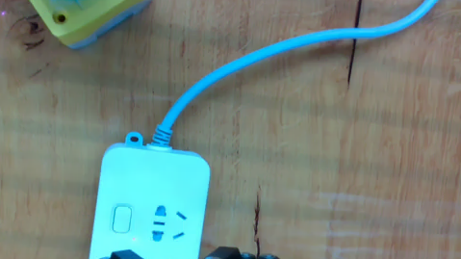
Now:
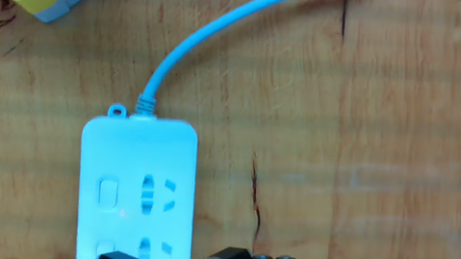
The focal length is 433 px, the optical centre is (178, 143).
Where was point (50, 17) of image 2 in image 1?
[78, 45]
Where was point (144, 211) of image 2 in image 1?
[155, 237]
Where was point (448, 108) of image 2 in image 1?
[438, 156]
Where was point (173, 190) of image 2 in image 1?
[184, 220]
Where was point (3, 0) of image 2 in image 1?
[32, 24]
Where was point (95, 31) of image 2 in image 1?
[119, 61]
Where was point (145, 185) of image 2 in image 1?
[158, 213]
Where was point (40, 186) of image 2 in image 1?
[54, 205]
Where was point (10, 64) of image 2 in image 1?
[34, 87]
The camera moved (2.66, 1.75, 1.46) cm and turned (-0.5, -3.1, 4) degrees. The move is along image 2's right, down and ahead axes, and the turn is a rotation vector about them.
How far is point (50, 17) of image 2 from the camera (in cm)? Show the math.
In image 1: (78, 45)
Lens distortion: small
With the camera's turn undone = (78, 45) rotated by (0.5, 3.1, -4) degrees = (96, 48)
Disparity in x = 96 − 50 = 46 px
Pixels from centre = 96 − 178 = -82 px
Depth = (focal length × move right − pixels from centre × move ahead) / disparity = (433 × 2.66 − (-82) × 1.46) / 46 = (1151.78 − (-119.72)) / 46 = 1271.5 / 46 = 27.6 cm
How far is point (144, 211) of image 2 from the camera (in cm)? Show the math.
In image 1: (155, 237)
Lens distortion: small
With the camera's turn undone = (155, 237) rotated by (0.5, 3.1, -4) degrees = (185, 234)
Disparity in x = 185 − 144 = 41 px
Pixels from centre = 185 − 178 = 7 px
Depth = (focal length × move right − pixels from centre × move ahead) / disparity = (433 × 2.66 − 7 × 1.46) / 41 = (1151.78 − 10.22) / 41 = 1141.56 / 41 = 27.8 cm
